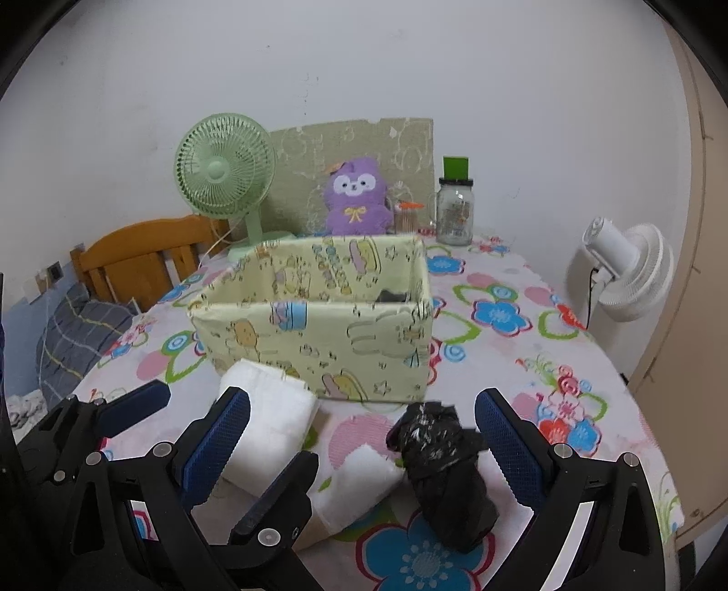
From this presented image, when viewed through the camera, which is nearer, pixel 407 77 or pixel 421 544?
pixel 421 544

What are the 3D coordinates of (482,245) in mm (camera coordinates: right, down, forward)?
(255, -139, 545)

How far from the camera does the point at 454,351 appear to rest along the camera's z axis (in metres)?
0.28

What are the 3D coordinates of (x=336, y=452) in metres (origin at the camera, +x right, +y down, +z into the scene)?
(-0.019, 0.106, 0.191)

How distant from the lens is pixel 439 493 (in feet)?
0.43

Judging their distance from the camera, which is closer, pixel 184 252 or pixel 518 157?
pixel 518 157

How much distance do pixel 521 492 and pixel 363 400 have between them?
0.18 meters

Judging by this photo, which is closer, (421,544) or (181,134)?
(421,544)

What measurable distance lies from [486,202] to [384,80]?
39.1cm

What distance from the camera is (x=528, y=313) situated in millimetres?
321

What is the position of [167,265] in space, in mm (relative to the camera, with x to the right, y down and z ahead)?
(-653, -154, 768)

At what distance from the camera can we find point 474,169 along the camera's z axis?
577 millimetres

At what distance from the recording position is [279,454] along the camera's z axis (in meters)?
0.15

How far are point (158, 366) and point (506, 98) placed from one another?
2.826 feet

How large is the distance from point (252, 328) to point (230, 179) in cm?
38.2

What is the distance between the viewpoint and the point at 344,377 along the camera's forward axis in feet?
0.69

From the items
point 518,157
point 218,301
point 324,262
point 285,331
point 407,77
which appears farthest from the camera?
point 518,157

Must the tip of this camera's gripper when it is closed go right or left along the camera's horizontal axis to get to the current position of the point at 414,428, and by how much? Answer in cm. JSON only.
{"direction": "right", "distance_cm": 3.3}

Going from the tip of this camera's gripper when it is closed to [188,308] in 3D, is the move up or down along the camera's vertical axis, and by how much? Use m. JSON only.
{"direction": "up", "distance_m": 0.039}

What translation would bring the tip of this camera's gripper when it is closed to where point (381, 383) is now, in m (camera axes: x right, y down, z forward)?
(0.014, 0.018, 0.080)

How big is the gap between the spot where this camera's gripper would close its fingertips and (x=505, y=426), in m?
0.07

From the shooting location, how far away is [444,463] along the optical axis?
0.14m

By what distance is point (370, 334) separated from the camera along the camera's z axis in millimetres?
185

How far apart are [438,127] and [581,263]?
58.0 cm

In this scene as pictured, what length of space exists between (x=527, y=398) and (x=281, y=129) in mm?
717

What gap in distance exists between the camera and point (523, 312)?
0.33 metres

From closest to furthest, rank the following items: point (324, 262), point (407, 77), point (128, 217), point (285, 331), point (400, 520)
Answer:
point (400, 520)
point (285, 331)
point (324, 262)
point (407, 77)
point (128, 217)
